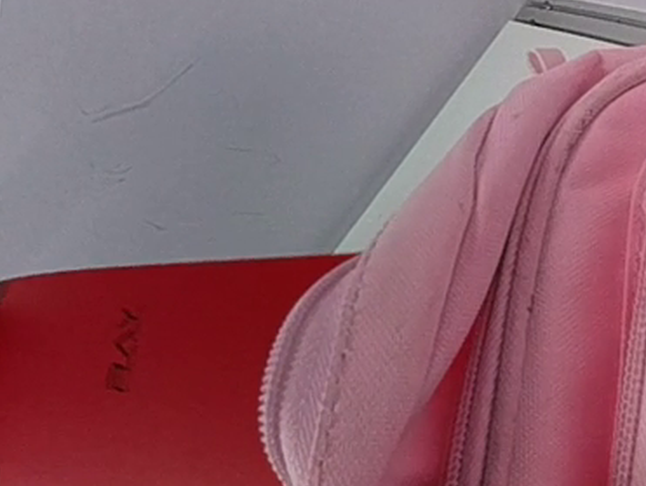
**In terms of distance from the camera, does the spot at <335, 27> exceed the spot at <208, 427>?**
yes

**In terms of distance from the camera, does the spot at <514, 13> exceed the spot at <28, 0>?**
yes

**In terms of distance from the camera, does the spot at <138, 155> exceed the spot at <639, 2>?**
yes

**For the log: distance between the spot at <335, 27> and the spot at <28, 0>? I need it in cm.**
31.4

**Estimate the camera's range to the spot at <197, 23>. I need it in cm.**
55.8

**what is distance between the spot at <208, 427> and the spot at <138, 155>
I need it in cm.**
43.3

